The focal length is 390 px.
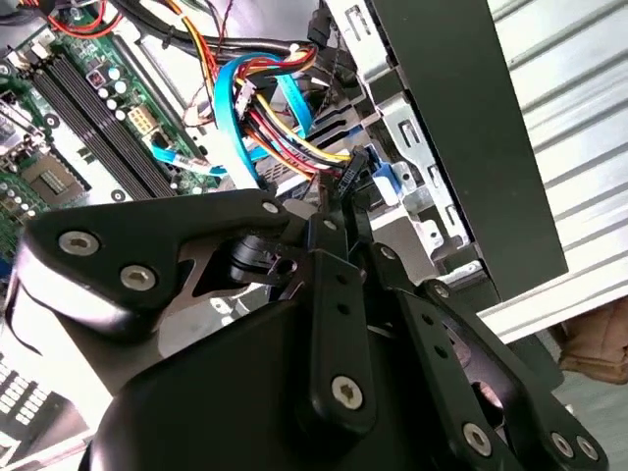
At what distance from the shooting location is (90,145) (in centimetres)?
30.9

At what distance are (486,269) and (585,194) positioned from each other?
24.5 centimetres

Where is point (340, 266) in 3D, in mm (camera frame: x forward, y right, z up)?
(97, 7, -8)

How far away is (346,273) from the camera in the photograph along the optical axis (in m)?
0.10

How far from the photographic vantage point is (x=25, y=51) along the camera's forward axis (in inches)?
10.43

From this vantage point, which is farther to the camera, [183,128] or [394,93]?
[183,128]

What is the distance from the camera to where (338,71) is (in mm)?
243

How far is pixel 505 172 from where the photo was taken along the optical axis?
0.542 ft

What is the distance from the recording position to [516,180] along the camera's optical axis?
0.17 metres

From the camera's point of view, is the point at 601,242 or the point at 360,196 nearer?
the point at 360,196

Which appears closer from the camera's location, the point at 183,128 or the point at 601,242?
the point at 183,128

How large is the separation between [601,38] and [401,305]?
32.8cm

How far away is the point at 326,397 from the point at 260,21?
28.9 centimetres

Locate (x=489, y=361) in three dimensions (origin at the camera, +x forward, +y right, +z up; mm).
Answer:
(103, 47, -34)

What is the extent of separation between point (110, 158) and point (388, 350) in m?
0.30

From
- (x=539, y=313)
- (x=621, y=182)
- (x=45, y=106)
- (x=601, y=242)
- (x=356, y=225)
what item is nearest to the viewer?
(x=356, y=225)

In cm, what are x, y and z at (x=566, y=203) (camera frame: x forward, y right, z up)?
(36.5, 24.1, 2.8)

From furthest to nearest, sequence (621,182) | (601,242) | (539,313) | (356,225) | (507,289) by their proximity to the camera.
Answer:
(539,313), (601,242), (621,182), (507,289), (356,225)

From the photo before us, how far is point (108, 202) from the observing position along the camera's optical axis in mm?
351

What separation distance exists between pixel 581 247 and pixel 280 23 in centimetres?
35.7

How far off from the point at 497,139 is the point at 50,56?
0.29 metres

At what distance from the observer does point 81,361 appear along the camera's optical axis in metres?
0.06

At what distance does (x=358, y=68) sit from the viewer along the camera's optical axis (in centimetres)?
15.0
